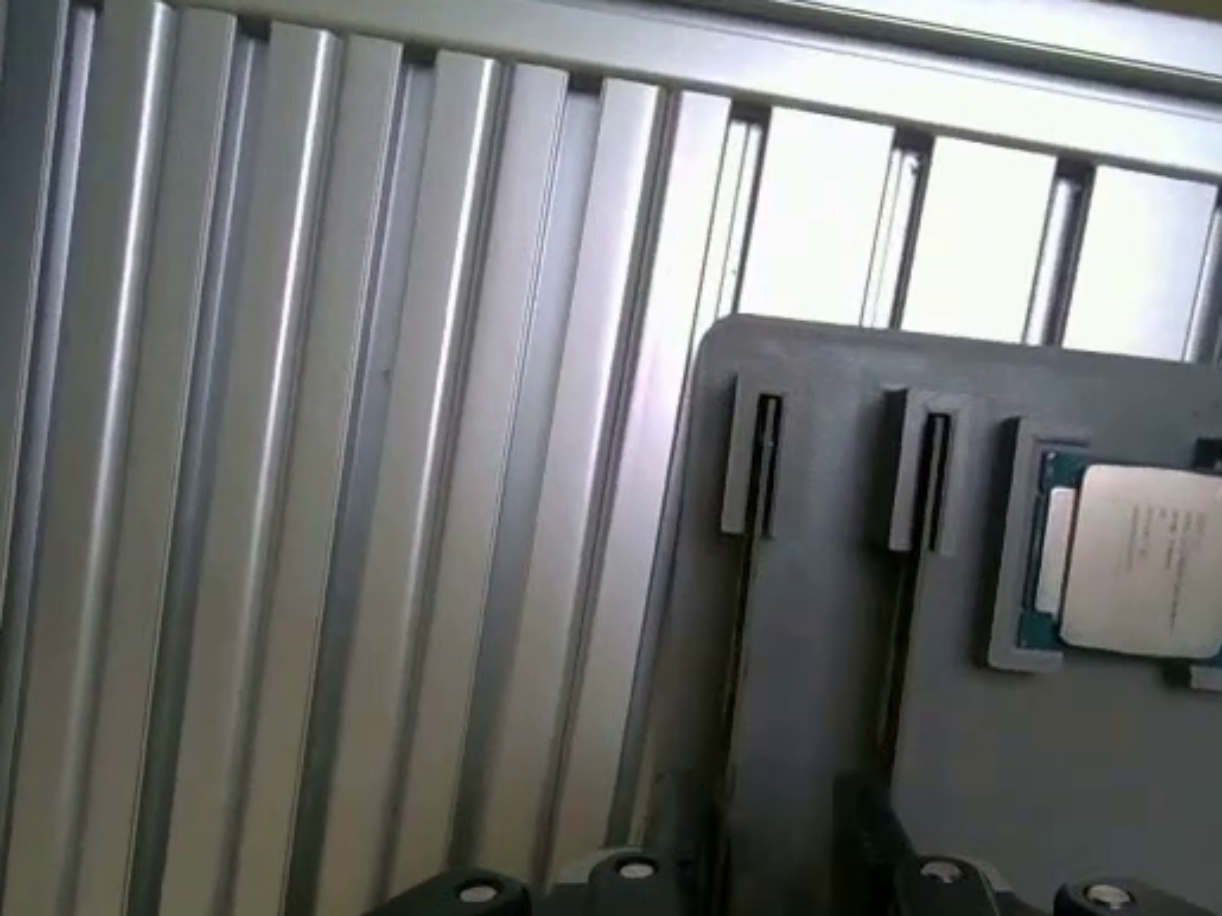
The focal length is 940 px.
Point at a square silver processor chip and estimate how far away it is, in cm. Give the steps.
Position in the image: (1154, 528)
Endpoints: (1139, 653), (1166, 467)
Size in the image = sqrt((1166 - 1139)**2 + (653 - 467)**2) = 188 px
Real size ~ 4.2 cm
Depth = focal length * real size / size in the image = 940 * 4.2 / 188 = 21.0 cm
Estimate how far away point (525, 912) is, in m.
0.099
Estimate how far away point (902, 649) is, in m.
0.213
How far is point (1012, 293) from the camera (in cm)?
22.5
